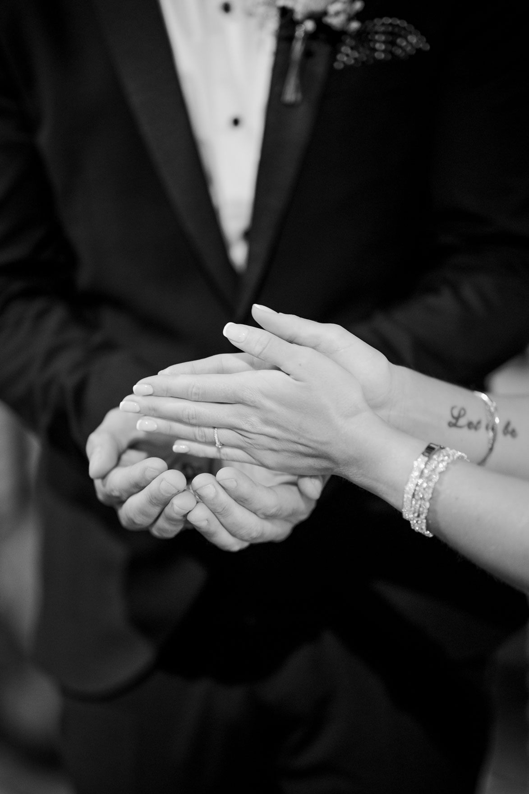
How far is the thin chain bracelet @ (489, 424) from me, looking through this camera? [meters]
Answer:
Around 0.771 meters
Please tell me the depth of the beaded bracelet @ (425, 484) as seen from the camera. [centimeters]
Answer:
Around 67.4 centimeters
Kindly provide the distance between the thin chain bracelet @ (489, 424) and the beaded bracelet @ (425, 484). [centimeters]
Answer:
Around 12.2 centimeters
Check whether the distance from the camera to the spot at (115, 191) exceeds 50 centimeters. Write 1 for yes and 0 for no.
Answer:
1
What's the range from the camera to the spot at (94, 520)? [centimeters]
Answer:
Around 83.6 centimeters
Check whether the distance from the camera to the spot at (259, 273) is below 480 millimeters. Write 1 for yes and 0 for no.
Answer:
0
